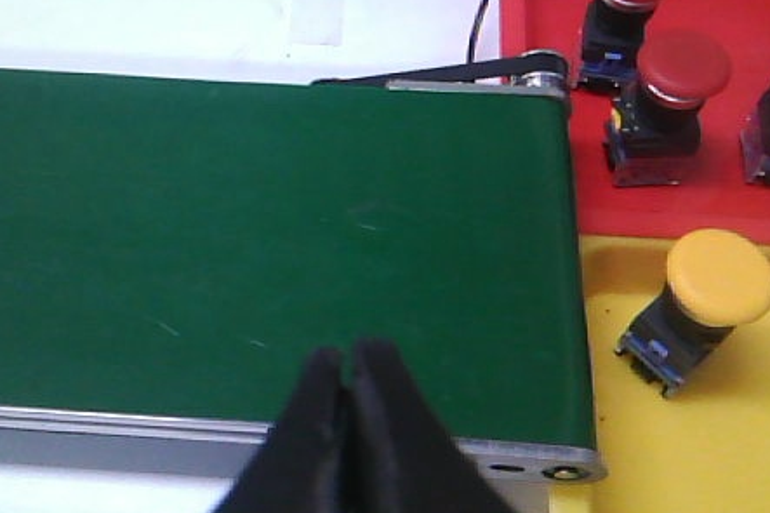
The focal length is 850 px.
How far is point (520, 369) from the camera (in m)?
0.299
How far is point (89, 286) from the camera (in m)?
0.319
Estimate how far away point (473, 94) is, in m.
0.364
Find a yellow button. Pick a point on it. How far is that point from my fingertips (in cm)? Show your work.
Where the fingertips would meet: at (364, 413), depth ≈ 11.7 cm
Yellow button: at (720, 277), depth ≈ 30.7 cm
Forward = object depth - fingertip depth = 30.7 - 11.7 = 19.0 cm
Right of the fingertips ≈ 13.2 cm
Down from the fingertips ≈ 0.3 cm
Distance = √(forward² + right² + down²) = √(19.0² + 13.2² + 0.3²) = 23.1 cm
